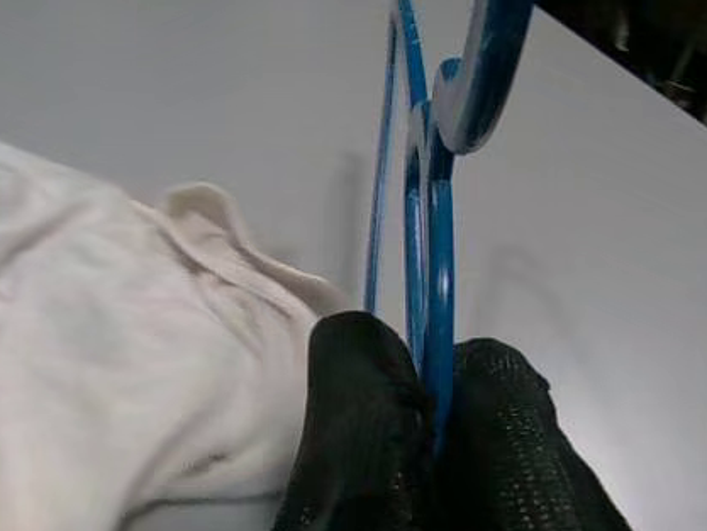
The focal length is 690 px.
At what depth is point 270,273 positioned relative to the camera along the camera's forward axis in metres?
0.233

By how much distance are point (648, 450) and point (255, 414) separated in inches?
5.03

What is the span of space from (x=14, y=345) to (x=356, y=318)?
0.439ft

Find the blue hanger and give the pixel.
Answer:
[412, 243]

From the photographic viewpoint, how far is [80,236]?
0.724ft

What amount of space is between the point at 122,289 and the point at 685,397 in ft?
0.636

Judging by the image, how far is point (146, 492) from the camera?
0.166 m

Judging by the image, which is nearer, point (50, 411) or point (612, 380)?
point (50, 411)

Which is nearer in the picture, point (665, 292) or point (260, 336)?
point (260, 336)

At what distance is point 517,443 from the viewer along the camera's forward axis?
67mm

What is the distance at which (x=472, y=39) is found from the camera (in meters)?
0.066

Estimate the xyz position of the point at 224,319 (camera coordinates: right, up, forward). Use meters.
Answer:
(-0.038, -0.017, 0.204)

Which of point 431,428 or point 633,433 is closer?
point 431,428

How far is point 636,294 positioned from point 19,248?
23.6cm

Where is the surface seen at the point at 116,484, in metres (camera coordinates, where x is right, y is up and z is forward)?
(-0.057, -0.053, 0.162)

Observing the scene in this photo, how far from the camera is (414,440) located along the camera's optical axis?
68mm

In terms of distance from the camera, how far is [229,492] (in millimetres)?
173

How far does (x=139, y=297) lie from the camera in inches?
7.95
